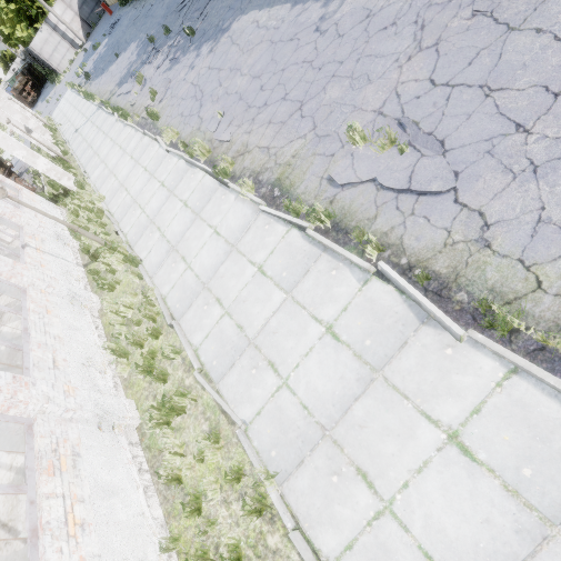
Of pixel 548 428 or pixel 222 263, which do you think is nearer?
pixel 548 428

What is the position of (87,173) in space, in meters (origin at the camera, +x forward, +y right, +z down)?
(16.58, -9.29, -5.07)

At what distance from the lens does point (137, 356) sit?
25.4 ft

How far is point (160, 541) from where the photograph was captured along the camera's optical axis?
15.9 ft

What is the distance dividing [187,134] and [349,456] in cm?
1031

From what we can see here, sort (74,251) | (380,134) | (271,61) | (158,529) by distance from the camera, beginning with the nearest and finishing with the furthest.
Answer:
(158,529)
(380,134)
(271,61)
(74,251)

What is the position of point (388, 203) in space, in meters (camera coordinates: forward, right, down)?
(5.51, 1.57, -1.12)

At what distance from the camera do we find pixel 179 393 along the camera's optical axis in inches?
244

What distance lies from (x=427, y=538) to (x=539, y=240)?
3308mm

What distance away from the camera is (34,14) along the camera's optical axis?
117 ft

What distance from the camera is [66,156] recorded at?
21.2 meters

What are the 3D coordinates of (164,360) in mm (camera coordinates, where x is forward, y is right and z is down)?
(7069, -2399, 1659)

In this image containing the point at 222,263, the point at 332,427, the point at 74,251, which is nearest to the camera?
the point at 332,427

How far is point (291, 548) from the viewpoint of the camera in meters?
4.12

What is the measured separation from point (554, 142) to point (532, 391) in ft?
9.58

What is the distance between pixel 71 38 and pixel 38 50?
147 inches

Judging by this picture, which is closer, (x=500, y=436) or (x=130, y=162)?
(x=500, y=436)

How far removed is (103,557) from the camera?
421 centimetres

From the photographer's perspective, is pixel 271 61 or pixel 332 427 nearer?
pixel 332 427

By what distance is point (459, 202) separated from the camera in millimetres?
4857

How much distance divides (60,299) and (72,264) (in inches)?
116

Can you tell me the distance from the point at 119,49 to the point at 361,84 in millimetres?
24446

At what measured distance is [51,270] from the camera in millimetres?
10073
